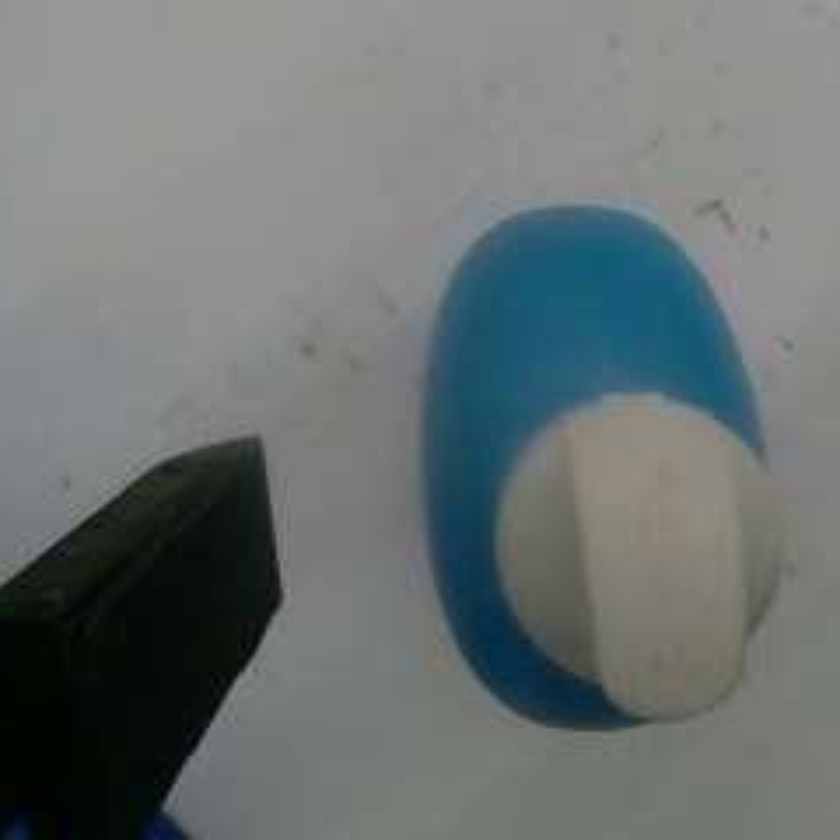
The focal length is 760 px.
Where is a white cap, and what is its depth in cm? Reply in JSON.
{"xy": [638, 516], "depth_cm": 7.7}
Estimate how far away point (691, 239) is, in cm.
27.5
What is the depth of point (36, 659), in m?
0.061
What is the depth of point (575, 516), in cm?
7.9
